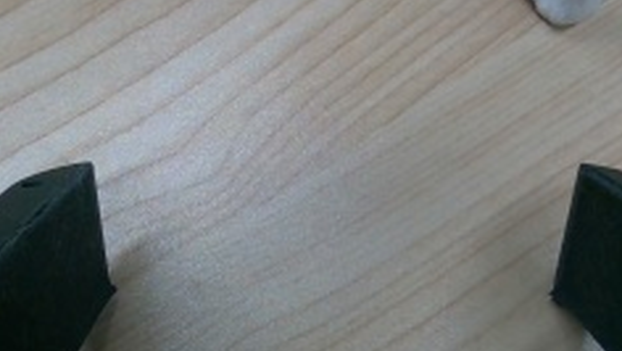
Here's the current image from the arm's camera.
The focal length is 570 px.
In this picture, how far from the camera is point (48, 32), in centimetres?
roughly 12.9 centimetres
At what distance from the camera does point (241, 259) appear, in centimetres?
roughly 10.9 centimetres
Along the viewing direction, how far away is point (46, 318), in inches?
roughly 2.9 inches
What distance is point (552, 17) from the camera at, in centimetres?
roughly 13.7 centimetres
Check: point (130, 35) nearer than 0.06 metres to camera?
no
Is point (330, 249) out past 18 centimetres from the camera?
no
